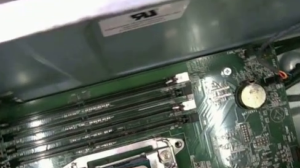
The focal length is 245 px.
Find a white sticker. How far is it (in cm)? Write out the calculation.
Location: (144, 17)
Opposite edges: (100, 29), (186, 7)
Span in the image = √((186 - 100)² + (29 - 7)²) = 89 px
Real span ≈ 3.0 cm
Distance from the camera = focal length · real span / span in the image = 245 · 3.0 / 89 = 8.3 cm
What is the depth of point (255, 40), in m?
0.189
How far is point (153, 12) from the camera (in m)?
0.080
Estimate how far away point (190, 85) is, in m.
0.181
